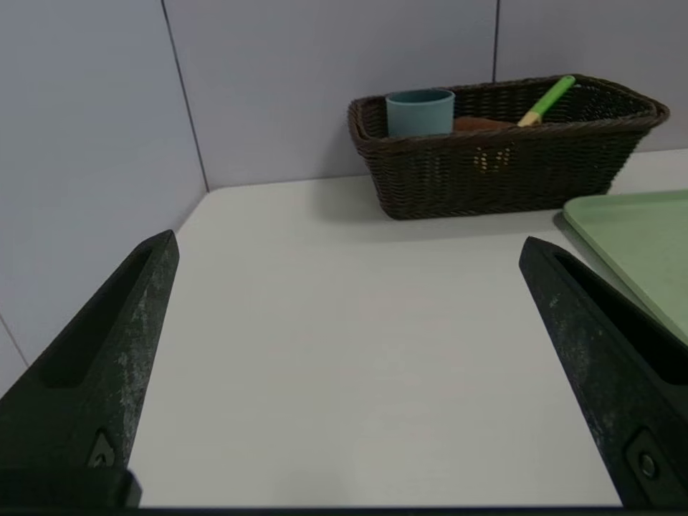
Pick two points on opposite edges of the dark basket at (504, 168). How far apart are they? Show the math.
Actual size ~ 26.1 cm
Edge pixels: (364, 162), (650, 131)
Size in the image = sqrt((650 - 364)**2 + (162 - 131)**2) = 288 px
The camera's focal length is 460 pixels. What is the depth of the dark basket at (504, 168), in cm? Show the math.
Depth = focal length * actual size / size in the image = 460 * 26.1 / 288 = 41.7 cm
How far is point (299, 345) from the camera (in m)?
0.340
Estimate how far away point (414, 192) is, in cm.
47.6
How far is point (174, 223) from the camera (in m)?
0.577
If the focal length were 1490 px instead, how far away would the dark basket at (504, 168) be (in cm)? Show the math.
Depth = focal length * actual size / size in the image = 1490 * 26.1 / 288 = 135.0 cm
